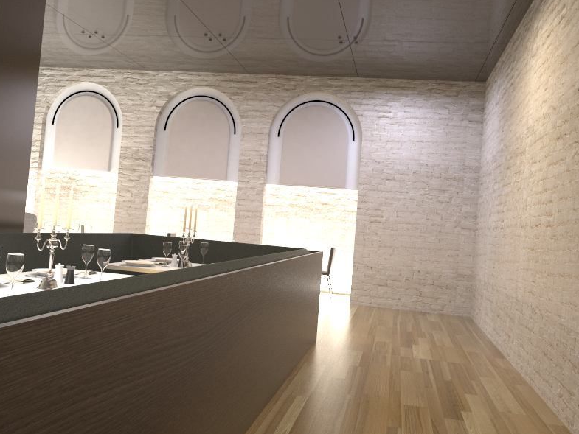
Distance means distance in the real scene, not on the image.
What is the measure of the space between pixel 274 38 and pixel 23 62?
4.19 metres

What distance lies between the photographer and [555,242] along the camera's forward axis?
17.5 feet

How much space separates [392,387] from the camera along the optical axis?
537 centimetres

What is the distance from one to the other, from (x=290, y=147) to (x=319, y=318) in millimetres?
3570

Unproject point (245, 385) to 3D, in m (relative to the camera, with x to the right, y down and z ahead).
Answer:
(-0.25, 0.97, 3.80)

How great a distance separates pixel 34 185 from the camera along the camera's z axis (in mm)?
12121

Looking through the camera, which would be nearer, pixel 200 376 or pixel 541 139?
pixel 200 376

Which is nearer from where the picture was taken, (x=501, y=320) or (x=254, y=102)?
(x=501, y=320)

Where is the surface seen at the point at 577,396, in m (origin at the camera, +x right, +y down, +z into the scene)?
(1.91, 1.19, 4.47)

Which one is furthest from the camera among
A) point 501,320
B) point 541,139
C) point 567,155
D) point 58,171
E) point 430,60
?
point 58,171

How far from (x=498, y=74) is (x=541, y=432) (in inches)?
240

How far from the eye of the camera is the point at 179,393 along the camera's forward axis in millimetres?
2575

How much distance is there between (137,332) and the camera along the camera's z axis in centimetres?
209

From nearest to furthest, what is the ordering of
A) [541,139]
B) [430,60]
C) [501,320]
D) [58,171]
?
[541,139], [501,320], [430,60], [58,171]

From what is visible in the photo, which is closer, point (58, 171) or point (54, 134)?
point (54, 134)

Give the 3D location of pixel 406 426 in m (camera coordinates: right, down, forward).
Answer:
(0.76, 1.36, 4.34)

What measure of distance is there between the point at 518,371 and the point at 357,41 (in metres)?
4.85

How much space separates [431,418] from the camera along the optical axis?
4.57 m

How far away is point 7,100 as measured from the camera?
5.61m

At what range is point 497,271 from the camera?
8.26 m

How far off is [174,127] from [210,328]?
9.26 metres

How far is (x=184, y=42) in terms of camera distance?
971 cm

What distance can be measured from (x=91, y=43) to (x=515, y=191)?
6787 mm
